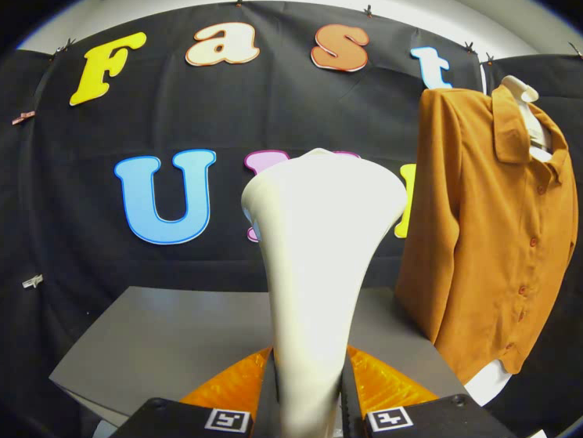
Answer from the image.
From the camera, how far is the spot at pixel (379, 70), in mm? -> 735 mm
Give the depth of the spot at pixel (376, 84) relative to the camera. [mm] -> 745 mm
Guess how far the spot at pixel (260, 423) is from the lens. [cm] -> 5.9 cm
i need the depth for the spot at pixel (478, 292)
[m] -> 0.270 m
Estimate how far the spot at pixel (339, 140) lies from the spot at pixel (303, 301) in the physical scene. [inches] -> 29.6 in
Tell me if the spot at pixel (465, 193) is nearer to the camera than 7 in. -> no
